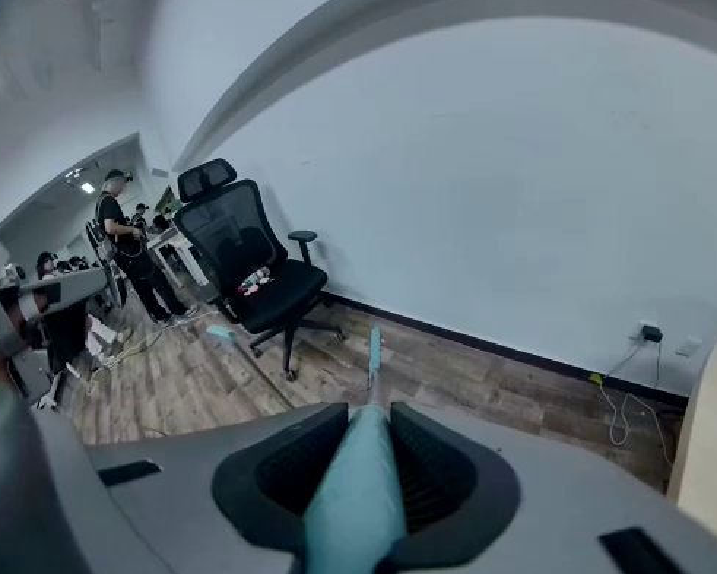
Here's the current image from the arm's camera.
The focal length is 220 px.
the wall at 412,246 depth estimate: 37.4 in
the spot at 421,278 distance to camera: 40.5 in
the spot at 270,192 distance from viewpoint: 54.4 in
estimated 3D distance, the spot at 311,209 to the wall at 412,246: 25.3 in
